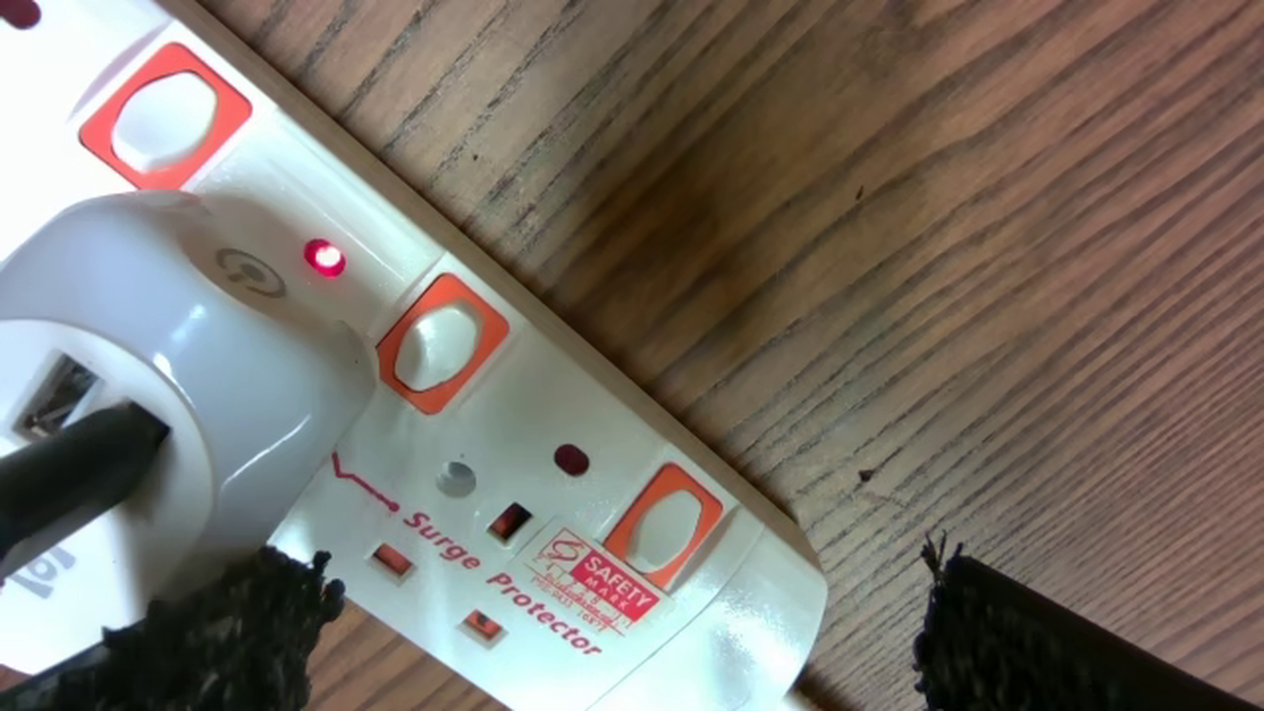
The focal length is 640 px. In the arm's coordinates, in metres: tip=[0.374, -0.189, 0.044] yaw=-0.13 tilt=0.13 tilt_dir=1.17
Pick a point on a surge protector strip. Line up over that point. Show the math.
Surge protector strip: at (591, 427)
Spot straight below the gripper: (621, 498)
Error right in the image ≈ -0.006 m
Error up in the image ≈ 0.013 m
Image right, in the arm's axes = (cos(yaw), sin(yaw)) = (cos(-0.13), sin(-0.13)) = (0.992, -0.130)
Image up, in the arm's axes = (-sin(yaw), cos(yaw)) = (0.130, 0.992)
Move = error right · image right + error up · image up = -0.006 · (0.992, -0.130) + 0.013 · (0.130, 0.992) = (-0.004, 0.014) m
Target = tip + move = (0.374, -0.189) + (-0.004, 0.014) = (0.370, -0.175) m
Distance to move = √((-0.004)² + 0.014²) = 0.015 m
Lined up to begin with (within 0.02 m)? 0.015 < 0.02, so yes
